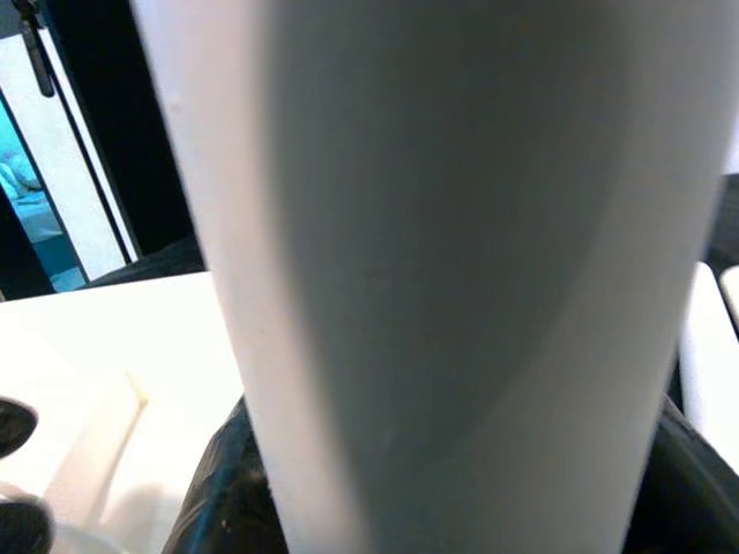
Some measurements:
Q: How far into the scene is the surface at column 574, row 404, counting from the camera?
A: 5.4 centimeters
Q: What's the distance to the surface at column 277, row 326 from the camera position?
A: 5.0 centimeters
Q: i need the depth for the surface at column 477, row 97
A: 3.9 centimeters
